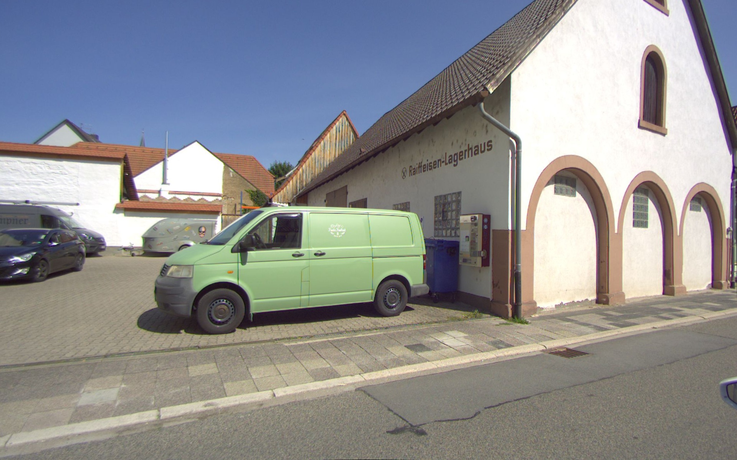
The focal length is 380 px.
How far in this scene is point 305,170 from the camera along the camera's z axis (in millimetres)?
25218

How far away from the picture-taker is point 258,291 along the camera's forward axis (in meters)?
5.88

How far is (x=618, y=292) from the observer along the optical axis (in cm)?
917

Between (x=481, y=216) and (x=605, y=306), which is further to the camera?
(x=605, y=306)

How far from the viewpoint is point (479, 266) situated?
7829 millimetres

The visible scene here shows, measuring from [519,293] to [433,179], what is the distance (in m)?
3.63

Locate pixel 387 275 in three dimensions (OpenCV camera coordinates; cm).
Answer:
(30, 78, 718)

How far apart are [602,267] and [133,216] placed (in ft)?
75.4

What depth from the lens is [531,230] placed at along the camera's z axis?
7.90 m

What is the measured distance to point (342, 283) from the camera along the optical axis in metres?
6.48

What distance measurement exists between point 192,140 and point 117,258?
22402 millimetres

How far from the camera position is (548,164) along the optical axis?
769 cm

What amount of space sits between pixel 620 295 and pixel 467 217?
470 centimetres

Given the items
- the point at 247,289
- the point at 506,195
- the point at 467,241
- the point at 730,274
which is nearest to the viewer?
the point at 247,289

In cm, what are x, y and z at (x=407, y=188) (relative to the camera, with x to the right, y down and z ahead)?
(104, -124, 1103)

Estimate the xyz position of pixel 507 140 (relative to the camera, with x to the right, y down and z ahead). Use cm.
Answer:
(258, -168, 716)

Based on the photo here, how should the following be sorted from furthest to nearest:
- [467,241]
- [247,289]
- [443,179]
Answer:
1. [443,179]
2. [467,241]
3. [247,289]

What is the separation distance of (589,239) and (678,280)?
4.18 meters

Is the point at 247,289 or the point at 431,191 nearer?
the point at 247,289

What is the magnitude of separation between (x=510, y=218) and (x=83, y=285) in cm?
1050

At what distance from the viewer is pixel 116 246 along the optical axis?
20.0m

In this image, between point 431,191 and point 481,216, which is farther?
point 431,191

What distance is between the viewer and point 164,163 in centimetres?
3583
